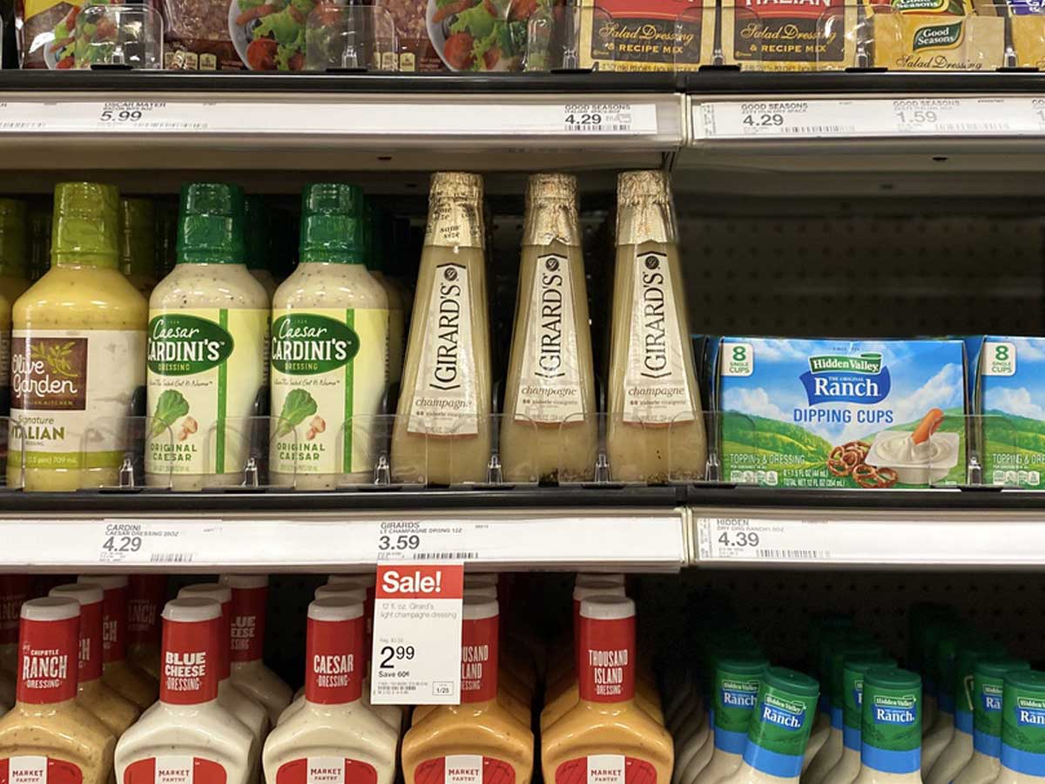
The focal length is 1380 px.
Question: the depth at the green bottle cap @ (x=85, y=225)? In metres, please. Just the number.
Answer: 1.036

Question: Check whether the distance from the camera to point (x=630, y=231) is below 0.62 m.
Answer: No.

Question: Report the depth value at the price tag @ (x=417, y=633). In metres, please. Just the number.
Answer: 0.975

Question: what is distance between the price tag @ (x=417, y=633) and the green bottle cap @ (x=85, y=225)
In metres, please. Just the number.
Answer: 0.395

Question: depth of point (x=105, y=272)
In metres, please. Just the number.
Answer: 1.037

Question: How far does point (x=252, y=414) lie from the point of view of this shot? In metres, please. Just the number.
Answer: 1.031

